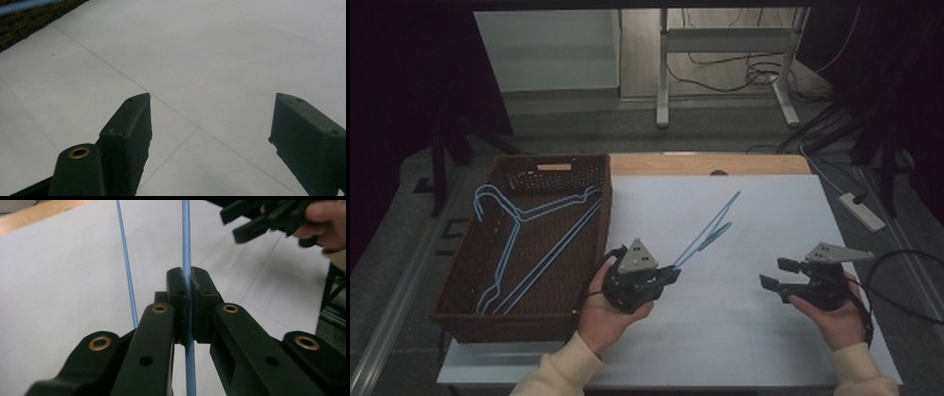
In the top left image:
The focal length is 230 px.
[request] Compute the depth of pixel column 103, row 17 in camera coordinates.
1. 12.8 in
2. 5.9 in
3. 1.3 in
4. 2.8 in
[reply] 1
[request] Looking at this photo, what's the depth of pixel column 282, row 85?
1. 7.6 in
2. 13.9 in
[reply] 1
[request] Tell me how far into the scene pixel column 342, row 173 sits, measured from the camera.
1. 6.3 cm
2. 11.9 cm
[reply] 1
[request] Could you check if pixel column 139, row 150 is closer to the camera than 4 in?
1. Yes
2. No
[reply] 1
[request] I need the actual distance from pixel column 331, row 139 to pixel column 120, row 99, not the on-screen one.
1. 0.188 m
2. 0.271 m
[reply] 1
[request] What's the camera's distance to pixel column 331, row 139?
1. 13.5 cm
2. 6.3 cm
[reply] 2
